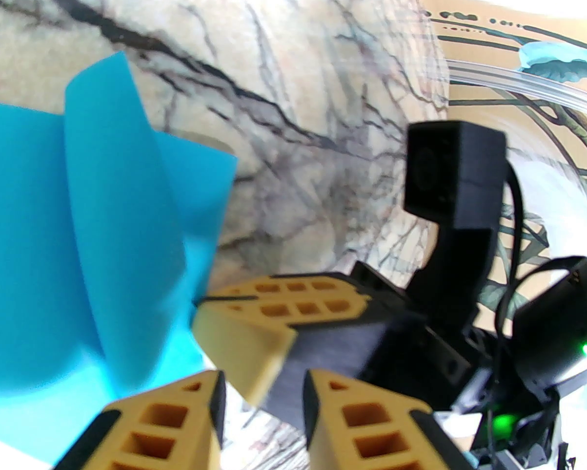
Of the spot at pixel [38, 355] and the spot at pixel [241, 72], the one farther from the camera is the spot at pixel [241, 72].
Between the spot at pixel [35, 288] and the spot at pixel [147, 283], the one lying at greater depth is the spot at pixel [147, 283].
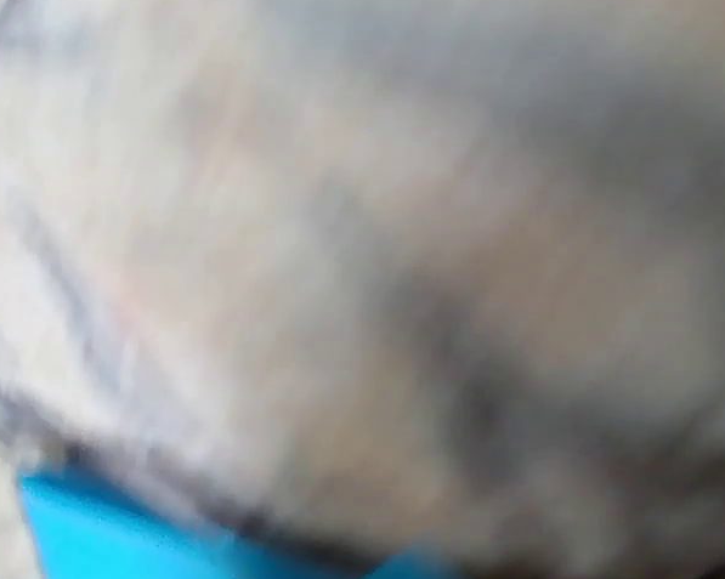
Of the spot at pixel [176, 430] and the spot at pixel [296, 6], the one farther from the camera is the spot at pixel [176, 430].
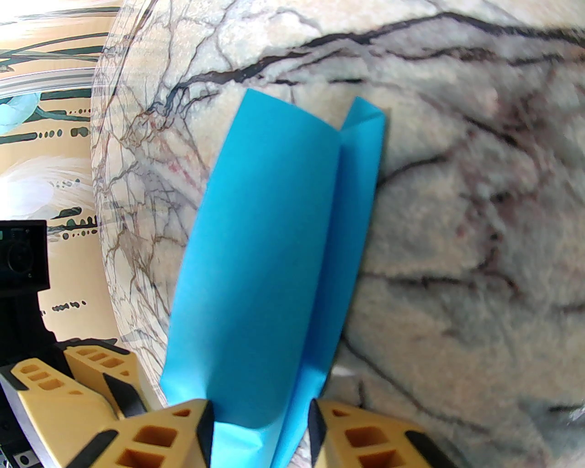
Of the spot at pixel [227, 333] and the spot at pixel [58, 348], the one farther from the camera is the spot at pixel [58, 348].
